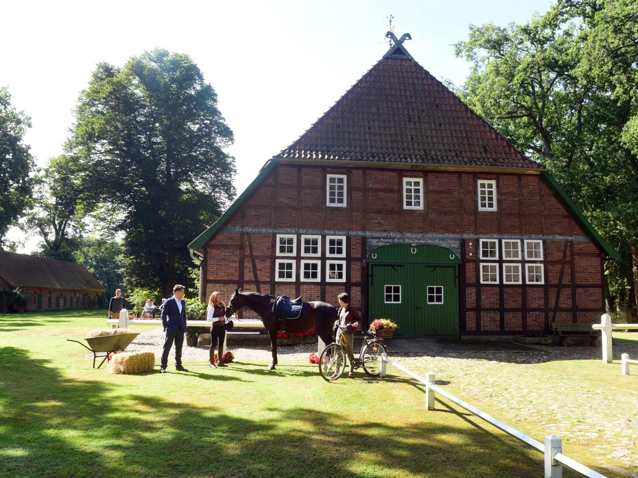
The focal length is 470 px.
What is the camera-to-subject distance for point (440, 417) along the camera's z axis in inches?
250

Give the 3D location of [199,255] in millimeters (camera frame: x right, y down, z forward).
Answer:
(-4352, 588, 17135)

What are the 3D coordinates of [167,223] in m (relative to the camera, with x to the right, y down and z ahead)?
(-10.53, -1.05, 32.81)

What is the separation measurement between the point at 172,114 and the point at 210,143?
3343mm

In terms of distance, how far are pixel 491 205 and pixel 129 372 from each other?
43.1 feet

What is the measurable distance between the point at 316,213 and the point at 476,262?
19.5ft

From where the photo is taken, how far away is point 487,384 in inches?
340

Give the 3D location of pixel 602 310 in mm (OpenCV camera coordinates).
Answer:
(10204, 2559, 16584)

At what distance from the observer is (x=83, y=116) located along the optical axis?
34337mm

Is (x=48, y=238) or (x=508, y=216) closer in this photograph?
(x=508, y=216)

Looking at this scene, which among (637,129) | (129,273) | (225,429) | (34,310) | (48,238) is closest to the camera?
(225,429)

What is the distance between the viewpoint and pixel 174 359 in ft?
36.5

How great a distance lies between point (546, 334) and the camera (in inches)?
641

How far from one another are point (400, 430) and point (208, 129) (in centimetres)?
3356

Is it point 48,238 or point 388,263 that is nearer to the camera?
point 388,263

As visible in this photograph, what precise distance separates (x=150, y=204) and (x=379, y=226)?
22606mm

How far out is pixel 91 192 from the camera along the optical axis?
111 feet

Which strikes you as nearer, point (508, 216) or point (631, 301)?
point (508, 216)

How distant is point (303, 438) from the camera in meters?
5.36

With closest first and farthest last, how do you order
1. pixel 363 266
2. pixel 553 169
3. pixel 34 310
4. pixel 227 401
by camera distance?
pixel 227 401
pixel 363 266
pixel 553 169
pixel 34 310

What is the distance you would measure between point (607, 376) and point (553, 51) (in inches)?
852

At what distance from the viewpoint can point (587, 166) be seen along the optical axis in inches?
970

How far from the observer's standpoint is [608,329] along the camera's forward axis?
11.8 meters
